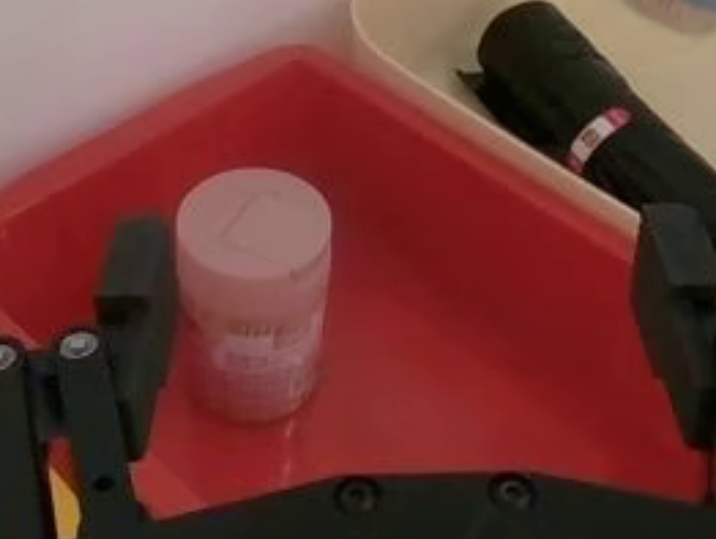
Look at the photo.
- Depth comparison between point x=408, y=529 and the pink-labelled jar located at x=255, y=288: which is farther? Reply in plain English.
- I'd go with the pink-labelled jar located at x=255, y=288.
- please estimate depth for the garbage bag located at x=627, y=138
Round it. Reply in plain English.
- 46 cm.
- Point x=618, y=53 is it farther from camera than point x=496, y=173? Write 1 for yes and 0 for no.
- 1
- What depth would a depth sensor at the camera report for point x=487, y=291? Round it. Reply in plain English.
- The camera is 41 cm from point x=487, y=291.
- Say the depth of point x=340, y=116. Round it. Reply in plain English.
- It's about 43 cm away.
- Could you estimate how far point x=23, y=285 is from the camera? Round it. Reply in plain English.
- Approximately 38 cm.
